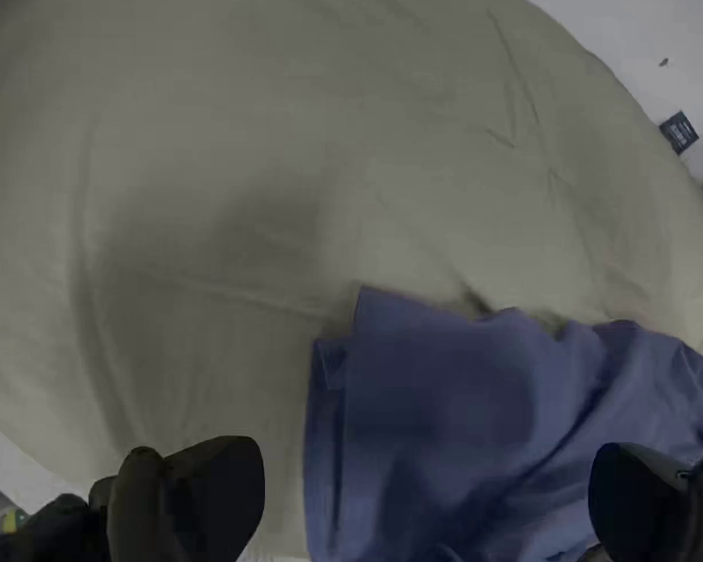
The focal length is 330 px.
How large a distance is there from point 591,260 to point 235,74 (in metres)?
0.309

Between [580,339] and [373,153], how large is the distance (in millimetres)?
177

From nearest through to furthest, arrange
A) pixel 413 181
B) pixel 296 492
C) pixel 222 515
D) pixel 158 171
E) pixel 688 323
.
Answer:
pixel 222 515 → pixel 296 492 → pixel 158 171 → pixel 413 181 → pixel 688 323

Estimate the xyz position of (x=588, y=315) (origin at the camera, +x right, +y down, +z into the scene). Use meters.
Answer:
(0.182, 0.026, 0.204)

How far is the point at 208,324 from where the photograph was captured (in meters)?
0.129

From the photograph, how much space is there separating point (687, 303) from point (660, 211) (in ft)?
0.549

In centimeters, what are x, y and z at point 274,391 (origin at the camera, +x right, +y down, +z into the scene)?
(-3.3, 4.4, 12.8)

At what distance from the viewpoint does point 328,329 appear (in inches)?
5.63

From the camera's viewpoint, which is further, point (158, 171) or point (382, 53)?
point (382, 53)

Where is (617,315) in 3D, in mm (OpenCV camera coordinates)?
(234, 30, 220)

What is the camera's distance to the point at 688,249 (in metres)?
0.378

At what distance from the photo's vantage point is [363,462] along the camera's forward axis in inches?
5.11

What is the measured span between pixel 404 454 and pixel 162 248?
0.462 feet

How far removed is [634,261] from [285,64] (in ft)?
1.261

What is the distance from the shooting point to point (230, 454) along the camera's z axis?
8.0cm

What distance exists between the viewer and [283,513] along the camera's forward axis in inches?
4.36

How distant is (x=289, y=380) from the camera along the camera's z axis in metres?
0.131

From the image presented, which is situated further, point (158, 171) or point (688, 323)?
point (688, 323)

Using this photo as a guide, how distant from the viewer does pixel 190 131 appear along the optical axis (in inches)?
6.03

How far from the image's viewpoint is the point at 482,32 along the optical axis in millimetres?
317

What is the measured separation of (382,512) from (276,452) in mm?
57

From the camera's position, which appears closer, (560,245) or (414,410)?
(414,410)

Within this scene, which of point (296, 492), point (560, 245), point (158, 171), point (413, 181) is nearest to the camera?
point (296, 492)
